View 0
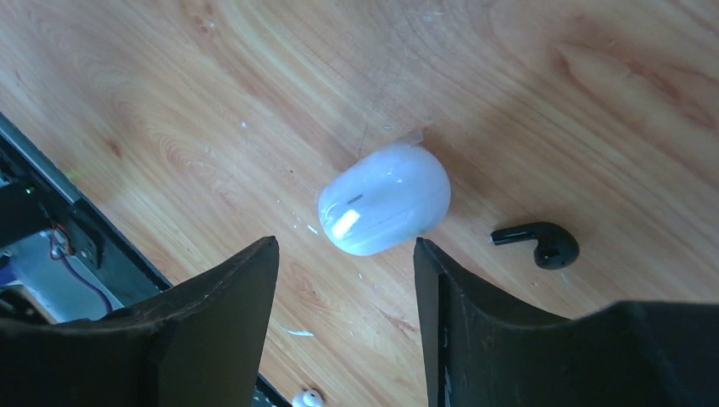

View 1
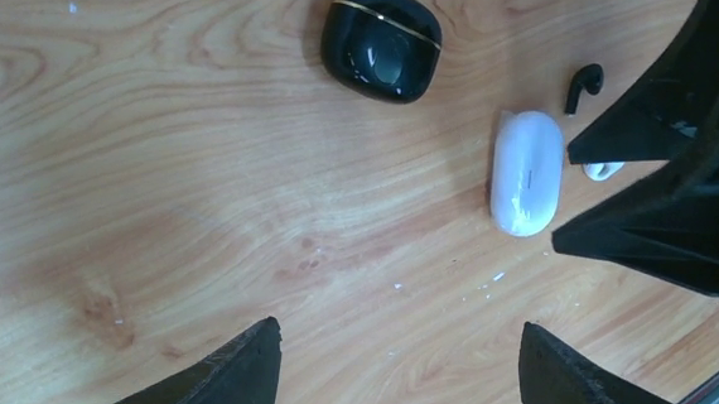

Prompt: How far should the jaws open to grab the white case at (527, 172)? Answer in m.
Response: Approx. 0.039 m

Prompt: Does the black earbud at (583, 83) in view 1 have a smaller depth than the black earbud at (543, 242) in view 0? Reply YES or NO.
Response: NO

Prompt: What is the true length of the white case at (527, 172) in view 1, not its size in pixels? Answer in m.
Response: Approx. 0.068 m

